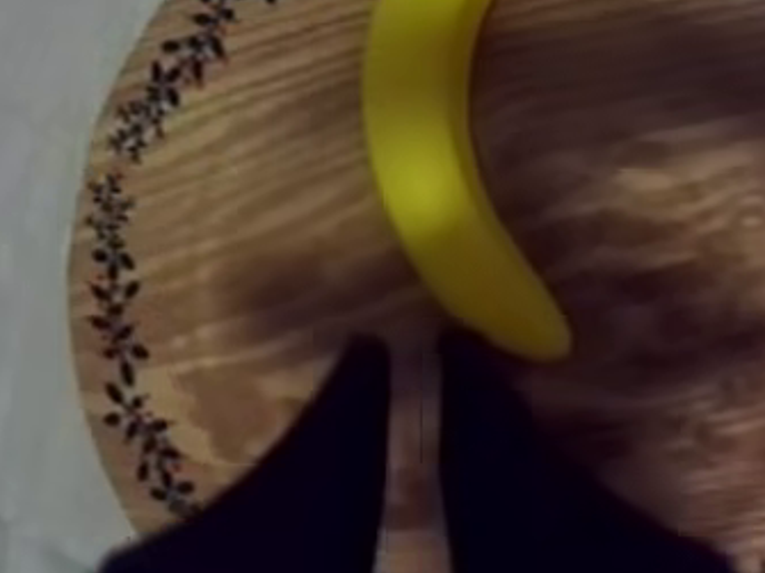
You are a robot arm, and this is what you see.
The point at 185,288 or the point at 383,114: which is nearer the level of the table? The point at 185,288.
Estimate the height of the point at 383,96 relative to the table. Approximately 3.4 centimetres.
